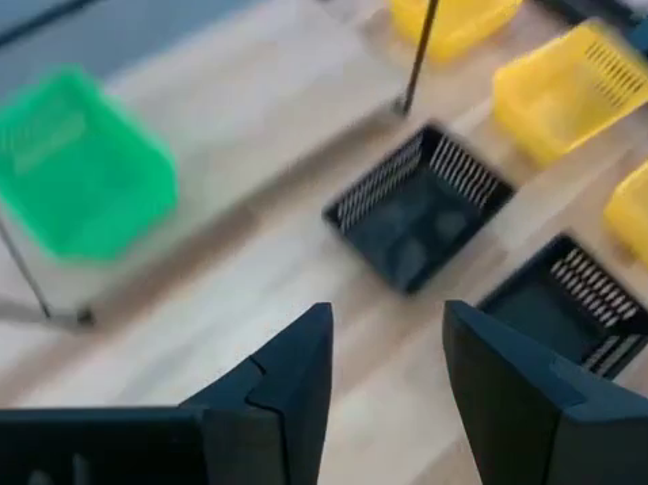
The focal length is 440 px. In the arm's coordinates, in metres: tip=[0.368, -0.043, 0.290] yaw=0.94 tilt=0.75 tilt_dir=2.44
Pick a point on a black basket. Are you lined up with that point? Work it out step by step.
Black basket: pixel (426, 199)
Where the gripper would land if lowered straight down: (336, 399)
Gap right in the image ≈ 0.093 m
Gap up in the image ≈ 0.200 m
Image right, in the arm's axes = (cos(yaw), sin(yaw)) = (cos(0.94), sin(0.94)) = (0.590, 0.808)
Image up, in the arm's axes = (-sin(yaw), cos(yaw)) = (-0.808, 0.590)
Move = gap right × image right + gap up × image up = 0.093 × (0.590, 0.808) + 0.200 × (-0.808, 0.590) = (-0.107, 0.193) m
Goal = tip + move = (0.368, -0.043) + (-0.107, 0.193) = (0.261, 0.150) m
Distance to move = √((-0.107)² + 0.193²) = 0.221 m
Lined up (within 0.02 m)? 0.221 ≥ 0.02, so no
